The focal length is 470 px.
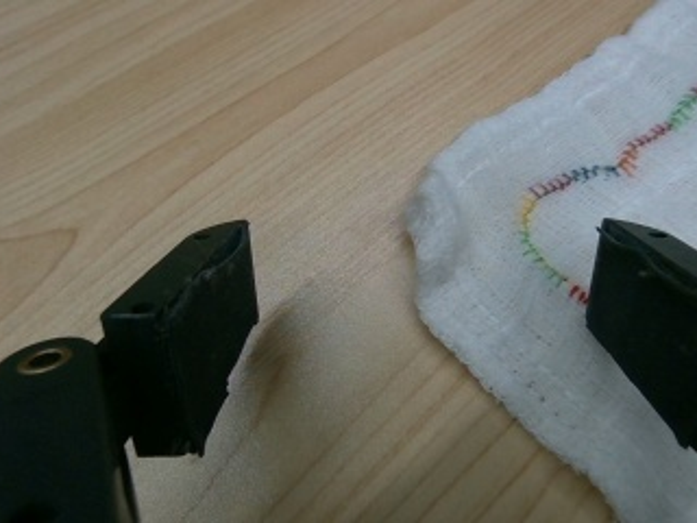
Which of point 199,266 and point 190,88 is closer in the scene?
point 199,266

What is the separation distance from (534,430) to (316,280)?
58mm

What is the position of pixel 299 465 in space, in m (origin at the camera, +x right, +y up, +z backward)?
(-0.010, -0.041, -0.097)

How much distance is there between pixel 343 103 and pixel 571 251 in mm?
75

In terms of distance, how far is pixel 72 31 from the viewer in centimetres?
15.8

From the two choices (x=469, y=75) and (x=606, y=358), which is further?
(x=469, y=75)

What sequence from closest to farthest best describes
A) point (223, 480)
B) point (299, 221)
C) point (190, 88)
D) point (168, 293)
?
point (168, 293) → point (223, 480) → point (299, 221) → point (190, 88)

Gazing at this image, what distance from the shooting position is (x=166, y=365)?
0.066m

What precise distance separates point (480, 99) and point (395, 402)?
0.089 meters

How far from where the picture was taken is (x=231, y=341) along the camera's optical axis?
0.277 ft

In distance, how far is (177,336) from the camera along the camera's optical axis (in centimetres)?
6.8

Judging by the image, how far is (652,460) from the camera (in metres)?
0.088

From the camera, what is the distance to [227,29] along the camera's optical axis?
0.506 ft

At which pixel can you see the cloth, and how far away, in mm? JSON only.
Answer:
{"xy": [691, 164], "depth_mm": 120}

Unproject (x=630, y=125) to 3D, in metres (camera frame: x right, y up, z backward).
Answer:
(0.080, 0.039, -0.126)

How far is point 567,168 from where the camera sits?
12.2 centimetres

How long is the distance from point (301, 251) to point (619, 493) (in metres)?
0.086

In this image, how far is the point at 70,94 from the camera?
146 millimetres
